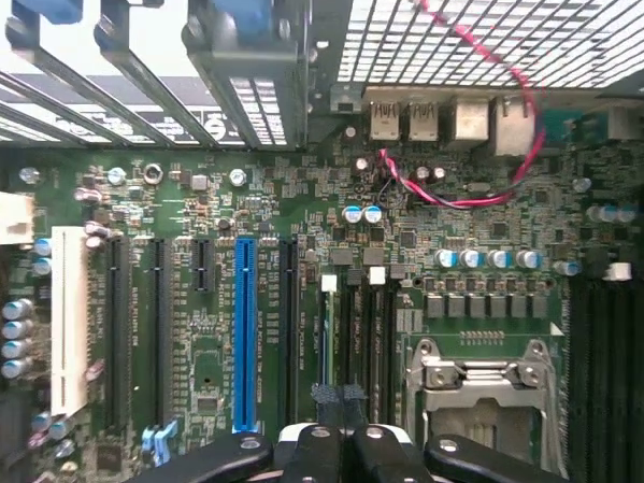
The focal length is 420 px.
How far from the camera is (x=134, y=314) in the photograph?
0.677 feet

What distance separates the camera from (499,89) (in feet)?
0.582

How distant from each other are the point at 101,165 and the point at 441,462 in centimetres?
19.7

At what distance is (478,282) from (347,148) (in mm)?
94

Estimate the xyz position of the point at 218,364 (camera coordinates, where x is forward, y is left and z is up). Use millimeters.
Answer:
(209, 51, -61)

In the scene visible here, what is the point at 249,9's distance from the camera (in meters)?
0.090

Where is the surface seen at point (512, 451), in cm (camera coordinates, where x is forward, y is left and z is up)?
(21.2, -9.6, -10.6)

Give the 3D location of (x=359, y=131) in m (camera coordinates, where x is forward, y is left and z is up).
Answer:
(0.207, -0.018, 0.054)

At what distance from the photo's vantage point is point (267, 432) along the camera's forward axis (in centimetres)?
21.0

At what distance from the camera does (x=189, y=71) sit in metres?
0.113

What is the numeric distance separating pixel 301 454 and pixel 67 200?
0.181 metres

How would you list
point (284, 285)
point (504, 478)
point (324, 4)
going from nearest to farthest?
point (504, 478), point (324, 4), point (284, 285)

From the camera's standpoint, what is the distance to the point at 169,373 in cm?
20.2

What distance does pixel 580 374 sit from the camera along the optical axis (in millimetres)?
215

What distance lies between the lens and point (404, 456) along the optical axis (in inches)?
3.49

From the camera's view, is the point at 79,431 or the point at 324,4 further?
the point at 79,431

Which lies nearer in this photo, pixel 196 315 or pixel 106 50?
pixel 106 50

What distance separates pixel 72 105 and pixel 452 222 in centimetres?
17.0

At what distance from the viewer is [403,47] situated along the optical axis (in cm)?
14.1

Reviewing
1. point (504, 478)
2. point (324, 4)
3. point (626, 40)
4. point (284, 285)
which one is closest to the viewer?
point (504, 478)

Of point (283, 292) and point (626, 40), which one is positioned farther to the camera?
point (283, 292)

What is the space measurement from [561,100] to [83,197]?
0.726 feet
